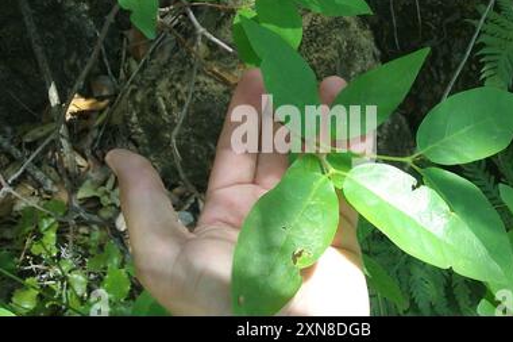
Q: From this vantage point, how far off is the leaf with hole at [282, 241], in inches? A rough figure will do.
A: 19 inches
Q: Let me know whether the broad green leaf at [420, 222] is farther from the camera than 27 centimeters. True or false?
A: true
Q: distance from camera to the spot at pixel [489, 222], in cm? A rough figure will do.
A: 48 centimeters
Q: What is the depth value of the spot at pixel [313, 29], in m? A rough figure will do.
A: 0.82 meters
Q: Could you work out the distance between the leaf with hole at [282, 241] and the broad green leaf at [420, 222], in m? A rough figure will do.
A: 0.07 meters
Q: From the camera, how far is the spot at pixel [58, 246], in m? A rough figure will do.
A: 0.80 meters
